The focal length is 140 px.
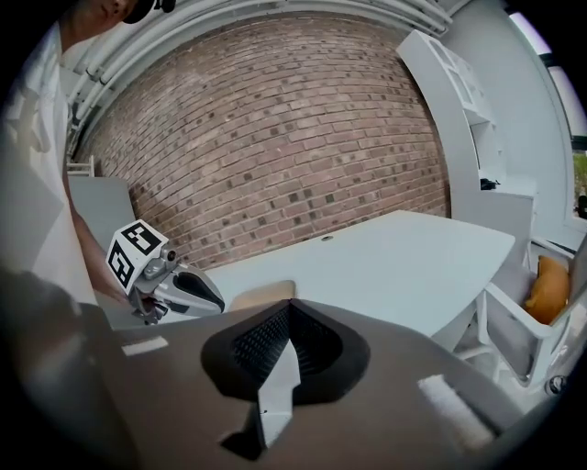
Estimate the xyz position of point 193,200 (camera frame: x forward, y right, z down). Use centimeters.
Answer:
(65.0, -53.5, -17.7)

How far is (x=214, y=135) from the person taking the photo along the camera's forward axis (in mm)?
576

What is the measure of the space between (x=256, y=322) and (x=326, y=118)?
840 millimetres

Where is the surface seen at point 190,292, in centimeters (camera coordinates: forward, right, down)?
(17.1, -15.3, 8.9)

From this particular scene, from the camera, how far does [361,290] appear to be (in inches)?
11.00

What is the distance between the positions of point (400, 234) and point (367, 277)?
265mm

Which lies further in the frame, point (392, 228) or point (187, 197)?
point (187, 197)

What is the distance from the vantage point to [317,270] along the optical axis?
0.423 m

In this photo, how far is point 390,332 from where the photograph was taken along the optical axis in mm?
52

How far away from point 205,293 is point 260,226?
1.711 ft

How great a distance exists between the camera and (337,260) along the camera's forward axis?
1.434 ft

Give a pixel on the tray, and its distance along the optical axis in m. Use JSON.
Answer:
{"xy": [260, 296], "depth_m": 0.333}

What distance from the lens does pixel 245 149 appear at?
60.5cm

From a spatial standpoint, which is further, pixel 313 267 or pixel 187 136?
pixel 187 136

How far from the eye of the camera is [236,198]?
2.169 ft

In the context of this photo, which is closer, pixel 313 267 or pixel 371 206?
pixel 313 267

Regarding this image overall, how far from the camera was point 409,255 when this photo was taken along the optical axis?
1.024ft

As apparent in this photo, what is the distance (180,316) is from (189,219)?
0.512 m
